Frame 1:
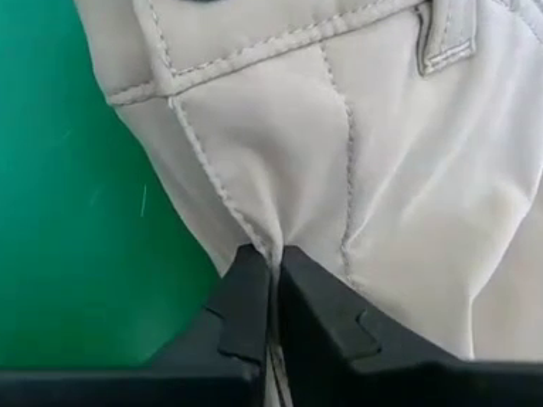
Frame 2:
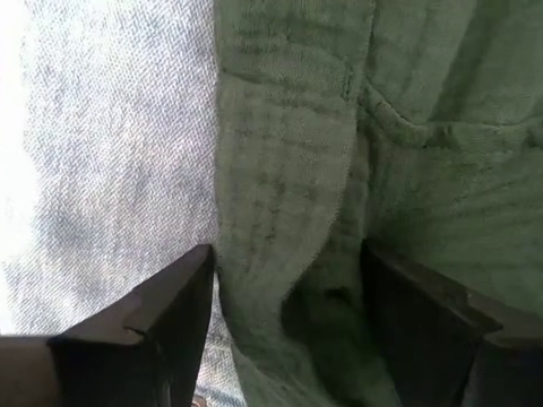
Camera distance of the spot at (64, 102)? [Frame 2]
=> 3.8 in.
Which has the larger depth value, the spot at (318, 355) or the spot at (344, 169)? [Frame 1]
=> The spot at (344, 169).
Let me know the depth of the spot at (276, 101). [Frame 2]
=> 3.4 in.
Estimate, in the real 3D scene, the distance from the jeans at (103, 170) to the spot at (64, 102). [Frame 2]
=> 0.8 in.
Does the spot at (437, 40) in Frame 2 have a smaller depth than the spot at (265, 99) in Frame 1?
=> Yes.
